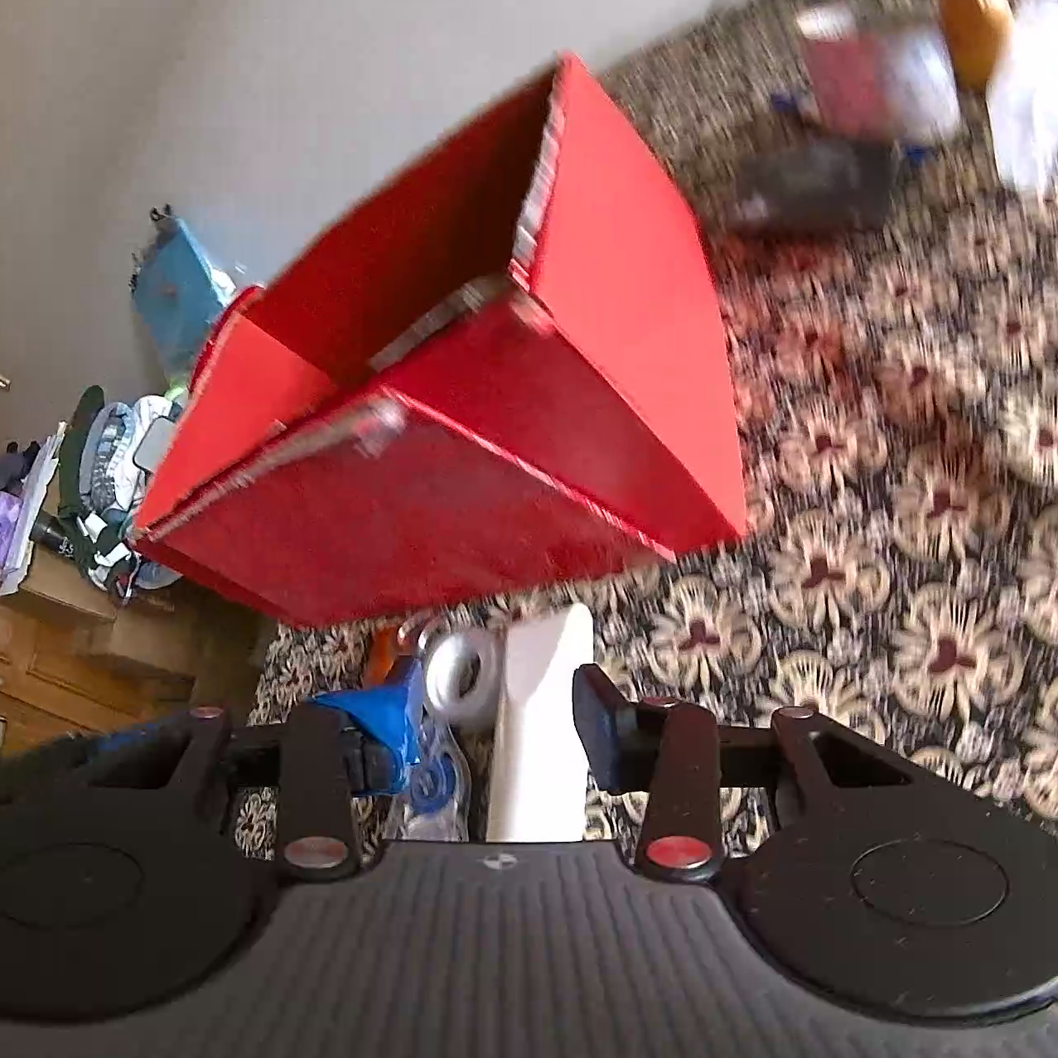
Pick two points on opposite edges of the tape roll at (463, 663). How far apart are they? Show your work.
Physical size ≈ 4.3 cm
Opposite edges: (463, 630), (463, 729)
Apparent size = 729 - 630 = 99 px
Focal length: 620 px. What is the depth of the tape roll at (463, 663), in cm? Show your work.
Distance from the camera = focal length · physical size / apparent size = 620 · 4.3 / 99 = 26.9 cm
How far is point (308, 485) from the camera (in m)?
0.207
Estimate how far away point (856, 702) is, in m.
0.158
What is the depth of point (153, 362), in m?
1.145
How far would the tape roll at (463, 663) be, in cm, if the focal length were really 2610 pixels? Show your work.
Distance from the camera = focal length · physical size / apparent size = 2610 · 4.3 / 99 = 113.4 cm
